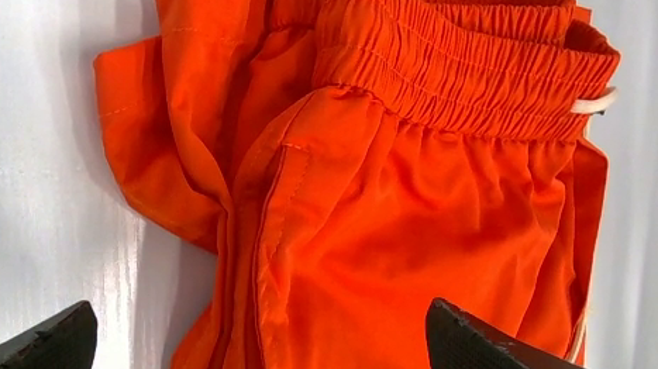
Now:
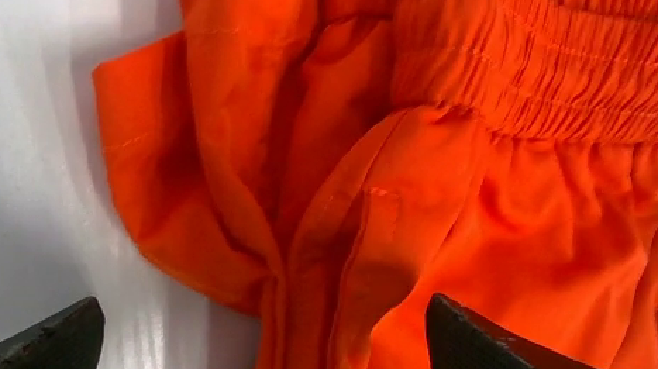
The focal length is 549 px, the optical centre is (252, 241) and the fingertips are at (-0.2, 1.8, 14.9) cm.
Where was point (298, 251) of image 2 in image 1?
[237, 190]
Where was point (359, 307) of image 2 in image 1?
[277, 229]
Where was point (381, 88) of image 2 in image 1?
[306, 77]
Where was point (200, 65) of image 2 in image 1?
[170, 55]
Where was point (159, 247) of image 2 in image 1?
[138, 190]
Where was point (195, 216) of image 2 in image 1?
[167, 167]
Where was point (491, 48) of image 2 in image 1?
[380, 47]
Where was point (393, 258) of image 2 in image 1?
[304, 196]
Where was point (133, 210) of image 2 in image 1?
[119, 162]
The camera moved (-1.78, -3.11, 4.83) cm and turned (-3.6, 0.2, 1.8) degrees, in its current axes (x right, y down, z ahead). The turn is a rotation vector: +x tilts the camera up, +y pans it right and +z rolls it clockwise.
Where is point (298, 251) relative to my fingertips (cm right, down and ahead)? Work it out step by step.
Match in image 1: (237, 190)
Lens distortion: small
Corrected for the turn = (237, 190) rotated by (3.6, -0.2, -1.8) degrees = (233, 155)
Shift in y = 155 − 251 = -96 px
Pixels from centre = 155 − 241 = -86 px
Depth = (focal length × move down − pixels from centre × move ahead) / shift = (549 × (-3.11) − (-86) × 4.83) / (-96) = (-1707.39 − (-415.38)) / (-96) = -1292.01 / (-96) = 13.5 cm
Right of the camera = (x − centre x) × depth / focal length = (298 − 252) × 13.5 / 549 = 1.1 cm
Down from the camera = (y − centre y) × depth / focal length = (251 − 241) × 13.5 / 549 = 0.2 cm
From the fingertips = (right, down, depth) − fingertips = (1.1, 0.2, 13.5) − (-0.2, 1.8, 14.9) = (1.3, -1.6, -1.4) cm
If I closed now, would that point be between the fingertips? no
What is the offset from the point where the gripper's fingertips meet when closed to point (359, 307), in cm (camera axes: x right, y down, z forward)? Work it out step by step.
Match in image 1: (277, 229)
Lens distortion: small
Corrected for the turn = (277, 229) rotated by (3.6, -0.2, -1.8) degrees = (274, 194)
Shift in y = 194 − 307 = -113 px
Pixels from centre = 194 − 241 = -47 px
Depth = (focal length × move down − pixels from centre × move ahead) / shift = (549 × (-3.11) − (-47) × 4.83) / (-113) = (-1707.39 − (-227.01)) / (-113) = -1480.38 / (-113) = 13.1 cm
Right of the camera = (x − centre x) × depth / focal length = (359 − 252) × 13.1 / 549 = 2.6 cm
Down from the camera = (y − centre y) × depth / focal length = (307 − 241) × 13.1 / 549 = 1.6 cm
From the fingertips = (right, down, depth) − fingertips = (2.6, 1.6, 13.1) − (-0.2, 1.8, 14.9) = (2.8, -0.2, -1.8) cm
If I closed now, would that point be between the fingertips? maybe
